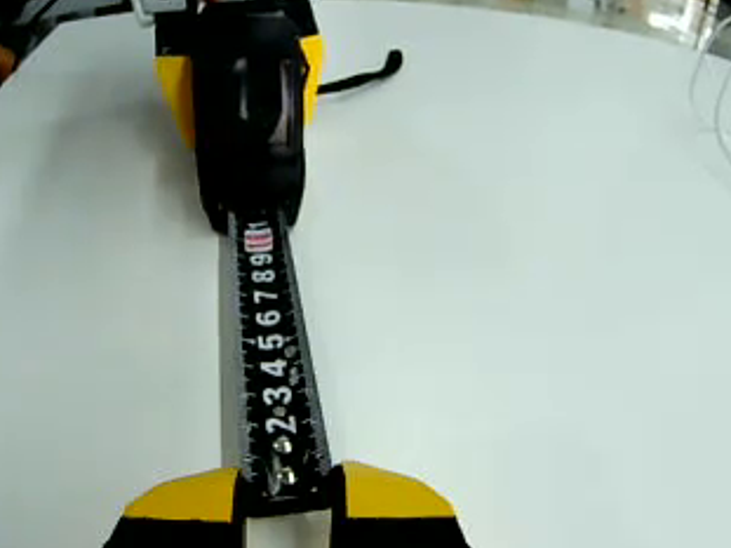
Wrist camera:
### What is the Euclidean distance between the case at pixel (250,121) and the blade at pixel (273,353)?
0.090 metres

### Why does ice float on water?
Ice floats because it is less dense than liquid water.

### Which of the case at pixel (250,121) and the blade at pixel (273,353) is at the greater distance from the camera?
The case

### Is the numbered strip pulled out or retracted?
Pulled out

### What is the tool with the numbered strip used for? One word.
Measuring

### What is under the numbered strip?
A white surface

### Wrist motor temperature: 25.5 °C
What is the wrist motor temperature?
The wrist motor temperature is 25.5 °C.

